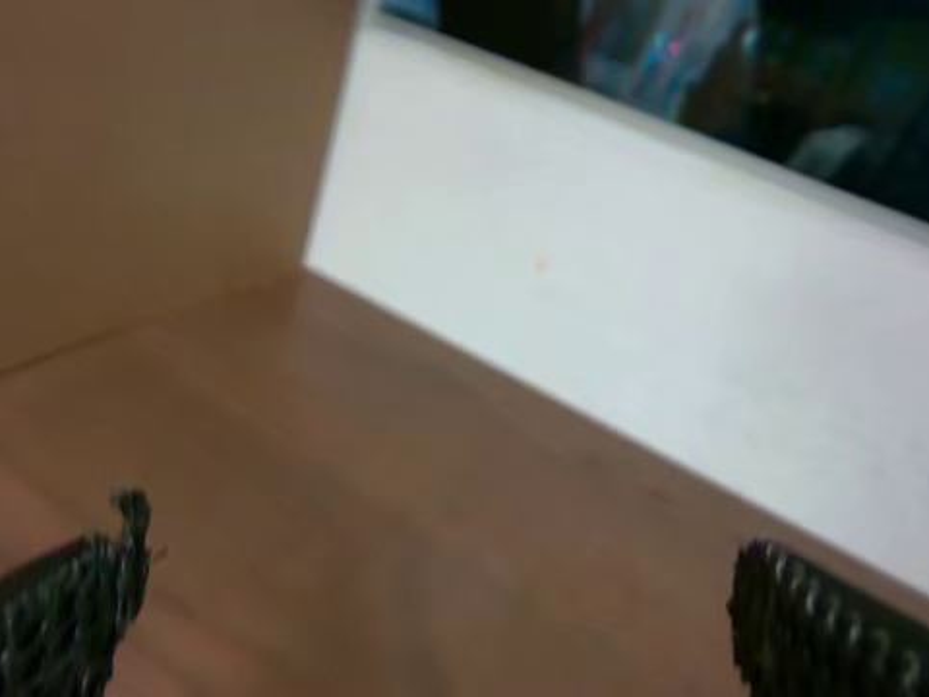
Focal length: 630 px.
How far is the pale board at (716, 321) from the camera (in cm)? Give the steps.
Real size ≈ 37.5 cm
Opposite edges: (650, 448), (796, 173)
Size in pixels = √((796 - 650)² + (448 - 173)²) = 311 px
Distance = focal length · real size / size in pixels = 630 · 37.5 / 311 = 76.0 cm
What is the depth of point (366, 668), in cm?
45.9
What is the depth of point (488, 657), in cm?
49.6
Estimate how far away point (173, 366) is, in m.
0.69
